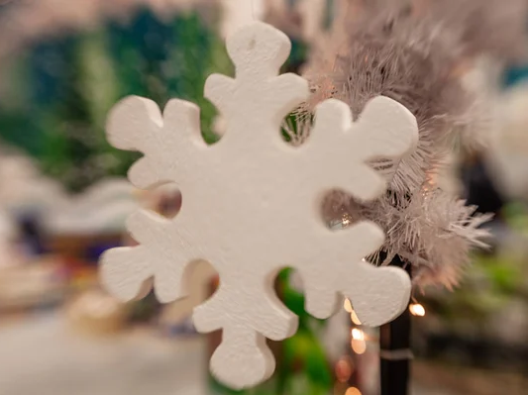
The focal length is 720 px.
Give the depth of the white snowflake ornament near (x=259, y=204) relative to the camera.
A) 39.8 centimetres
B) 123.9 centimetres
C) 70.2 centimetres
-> A)
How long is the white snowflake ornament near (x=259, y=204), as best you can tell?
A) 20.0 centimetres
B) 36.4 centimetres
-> A)
